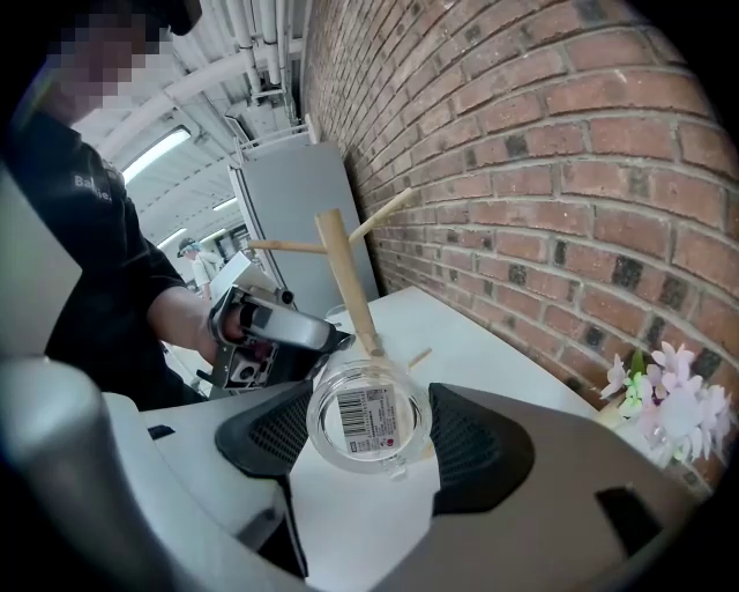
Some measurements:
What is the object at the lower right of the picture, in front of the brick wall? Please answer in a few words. Pale pink flowers
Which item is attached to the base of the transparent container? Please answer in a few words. A white barcode label
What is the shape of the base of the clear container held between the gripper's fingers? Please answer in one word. Round
Depth estimate for the mug tree at (344, 279), please. I need it in centimetres. Answer in a sentence. The mug tree at (344, 279) has a depth from the camera of 15.3 centimetres.
